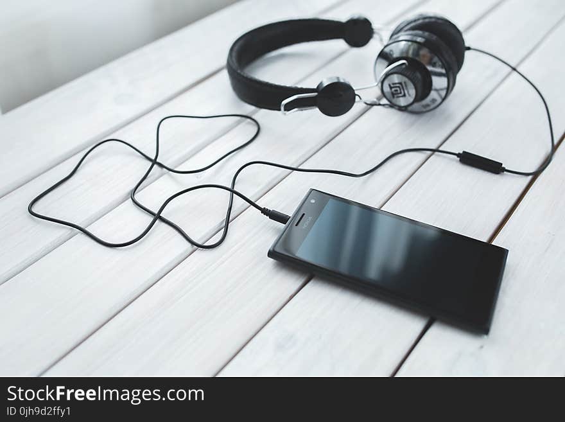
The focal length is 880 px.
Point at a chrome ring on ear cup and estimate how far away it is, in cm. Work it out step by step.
Location: (427, 58)
Edges: (394, 35), (448, 94)
Size in pixels = √((448 - 394)² + (94 - 35)²) = 80 px
Real size ≈ 5.7 cm
Distance from the camera = focal length · real size / size in pixels = 880 · 5.7 / 80 = 62.7 cm
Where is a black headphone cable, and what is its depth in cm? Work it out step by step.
Location: (232, 189)
Edges: (27, 209), (551, 131)
Size in pixels = √((551 - 27)² + (209 - 131)²) = 530 px
Real size ≈ 35.9 cm
Distance from the camera = focal length · real size / size in pixels = 880 · 35.9 / 530 = 59.6 cm
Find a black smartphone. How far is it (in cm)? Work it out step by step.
Location: (395, 258)
Edges: (287, 223), (497, 293)
Size in pixels = √((497 - 287)² + (293 - 223)²) = 221 px
Real size ≈ 13.5 cm
Distance from the camera = focal length · real size / size in pixels = 880 · 13.5 / 221 = 53.8 cm
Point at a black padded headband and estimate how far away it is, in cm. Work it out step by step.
Location: (280, 40)
Edges: (231, 83), (363, 17)
Size in pixels = √((363 - 231)² + (83 - 17)²) = 148 px
Real size ≈ 11.9 cm
Distance from the camera = focal length · real size / size in pixels = 880 · 11.9 / 148 = 70.8 cm
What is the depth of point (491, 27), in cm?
76.6
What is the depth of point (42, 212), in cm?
58.5
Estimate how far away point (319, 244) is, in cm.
54.6
